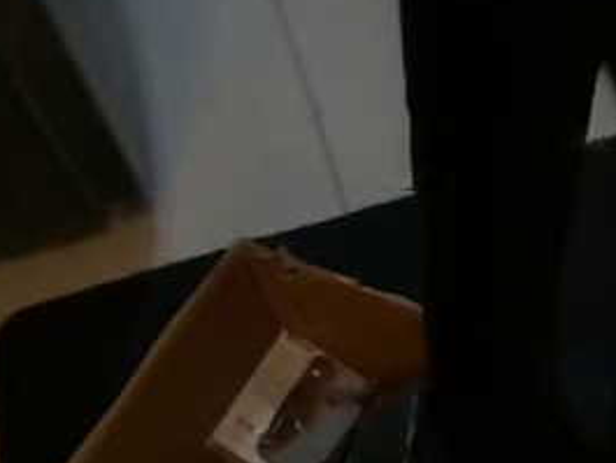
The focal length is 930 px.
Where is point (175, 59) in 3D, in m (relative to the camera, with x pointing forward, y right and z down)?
(0.924, -0.122, -0.161)

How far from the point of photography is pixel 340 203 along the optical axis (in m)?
0.805

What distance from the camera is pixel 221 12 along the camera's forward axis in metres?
0.951

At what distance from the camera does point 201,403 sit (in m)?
0.643

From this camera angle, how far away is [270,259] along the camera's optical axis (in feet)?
2.056

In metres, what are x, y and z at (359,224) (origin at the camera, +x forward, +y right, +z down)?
(0.785, 0.045, -0.005)

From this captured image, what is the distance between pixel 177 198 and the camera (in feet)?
2.744

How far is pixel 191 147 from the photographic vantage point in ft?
2.836

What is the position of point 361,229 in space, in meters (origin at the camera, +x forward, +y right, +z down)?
(0.781, 0.046, -0.001)

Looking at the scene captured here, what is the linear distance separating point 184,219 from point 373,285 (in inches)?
7.17

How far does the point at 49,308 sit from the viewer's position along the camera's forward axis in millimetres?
787

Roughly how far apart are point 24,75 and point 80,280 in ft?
0.588

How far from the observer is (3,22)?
696 mm

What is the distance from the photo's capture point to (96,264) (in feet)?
2.678

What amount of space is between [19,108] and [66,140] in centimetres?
4.3

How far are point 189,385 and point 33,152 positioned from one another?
25.5 centimetres
